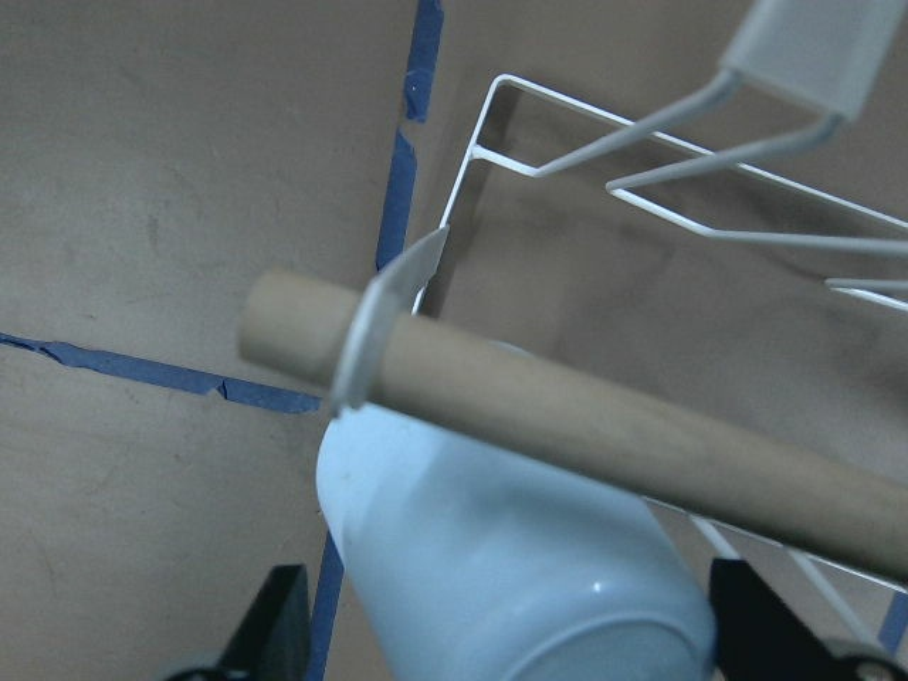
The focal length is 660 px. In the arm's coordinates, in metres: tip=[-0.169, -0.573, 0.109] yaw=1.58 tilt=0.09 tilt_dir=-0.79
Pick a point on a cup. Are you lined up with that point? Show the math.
Cup: pixel (497, 566)
Spot straight below the gripper: (503, 442)
Offset right in the picture ≈ -0.002 m
Offset up in the picture ≈ 0.025 m (measured in the arm's xy plane; from this camera angle, the point appears below the landing spot)
Picture right, in the arm's axes = (cos(yaw), sin(yaw)) = (cos(1.58), sin(1.58)) = (-0.009, 1.000)
Picture up, in the arm's axes = (-sin(yaw), cos(yaw)) = (-1.000, -0.009)
Move = offset right × picture right + offset up × picture up = -0.002 × (-0.009, 1.000) + 0.025 × (-1.000, -0.009) = (-0.025, -0.002) m
Target = tip + move = (-0.169, -0.573) + (-0.025, -0.002) = (-0.194, -0.575) m
Length of the move = √((-0.025)² + (-0.002)²) = 0.025 m
Lined up (within 0.02 m)? 0.025 ≥ 0.02, so no
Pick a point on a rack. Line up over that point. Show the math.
Rack: pixel (626, 129)
Spot straight below the gripper: (503, 442)
Offset right in the picture ≈ 0.045 m
Offset up in the picture ≈ 0.121 m
Picture right, in the arm's axes = (cos(yaw), sin(yaw)) = (cos(1.58), sin(1.58)) = (-0.009, 1.000)
Picture up, in the arm's axes = (-sin(yaw), cos(yaw)) = (-1.000, -0.009)
Move = offset right × picture right + offset up × picture up = 0.045 × (-0.009, 1.000) + 0.121 × (-1.000, -0.009) = (-0.121, 0.044) m
Target = tip + move = (-0.169, -0.573) + (-0.121, 0.044) = (-0.290, -0.529) m
Length of the move = √((-0.121)² + 0.044²) = 0.129 m
Lined up before moving (within 0.02 m)? 0.129 ≥ 0.02, so no
